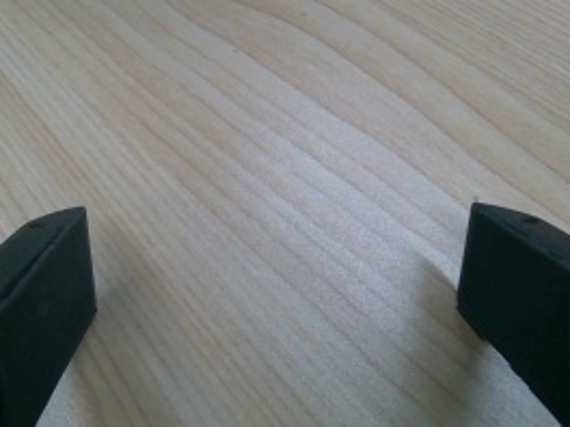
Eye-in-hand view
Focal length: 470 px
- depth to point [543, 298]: 7 centimetres
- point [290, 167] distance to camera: 12 centimetres
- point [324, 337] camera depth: 10 centimetres
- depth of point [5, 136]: 11 centimetres
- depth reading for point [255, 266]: 10 centimetres
